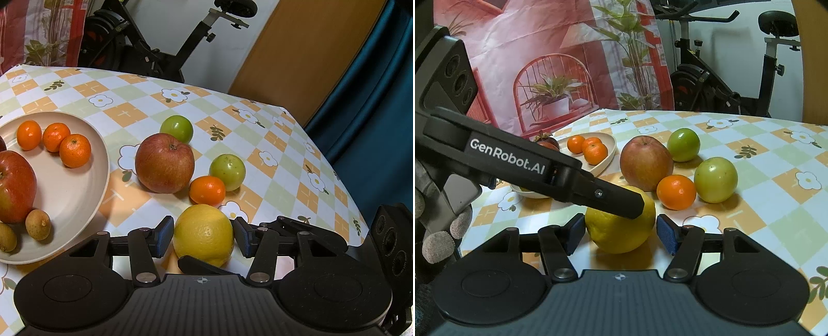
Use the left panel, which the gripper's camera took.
Weighing the cream plate at pixel column 75, row 206 against the checked tablecloth at pixel column 129, row 103 for camera distance, the nearer is the cream plate.
Comparing how far the red apple at pixel column 165, row 163 and the yellow citrus at pixel column 204, row 234 are from the camera, the farther is the red apple.
The breadth of the red apple at pixel column 165, row 163 is about 6.3 cm.
